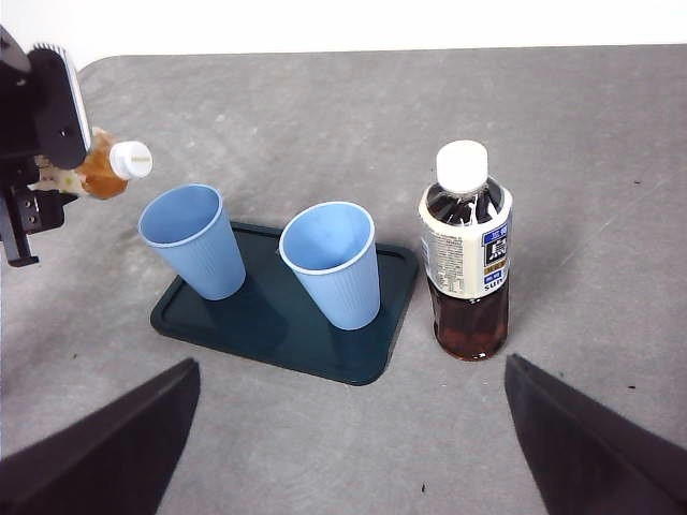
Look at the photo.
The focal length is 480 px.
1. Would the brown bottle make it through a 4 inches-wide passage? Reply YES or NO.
YES
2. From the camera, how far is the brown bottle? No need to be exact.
12 inches
